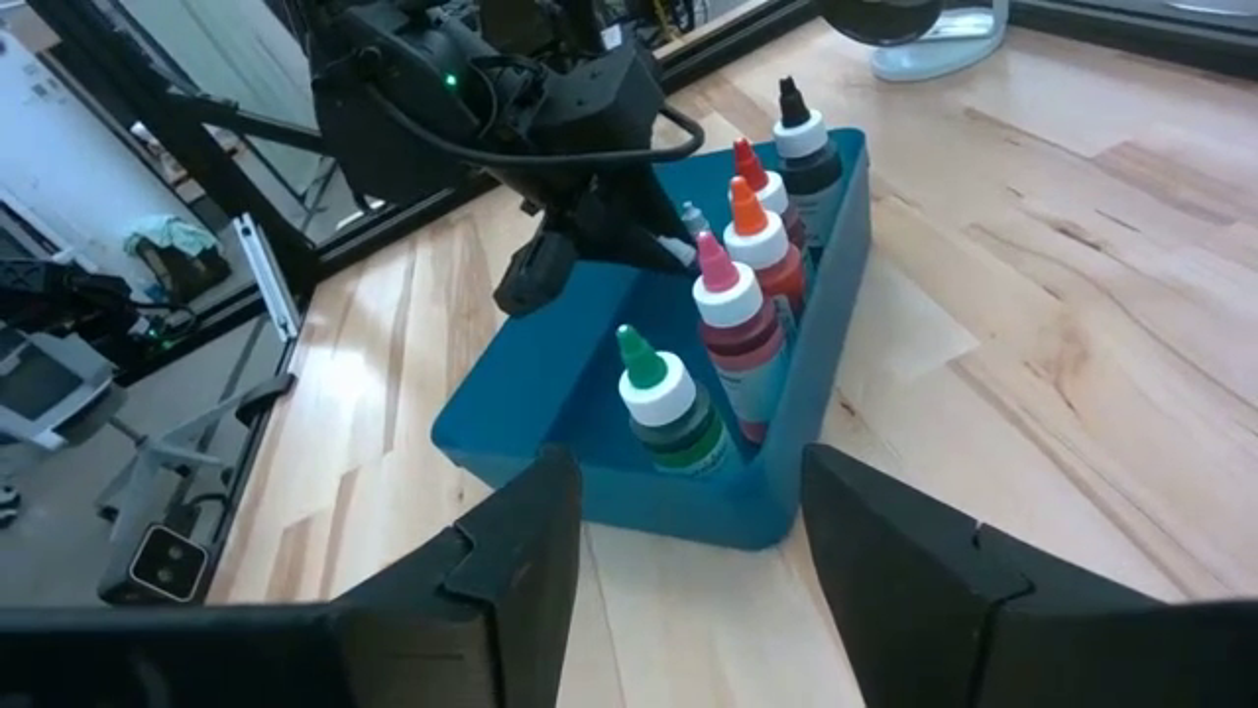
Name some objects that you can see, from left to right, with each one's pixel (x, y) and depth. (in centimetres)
blue plastic bin: [551, 374]; 41.0 cm
green capped bottle: [671, 413]; 24.5 cm
pink capped bottle: [742, 333]; 27.2 cm

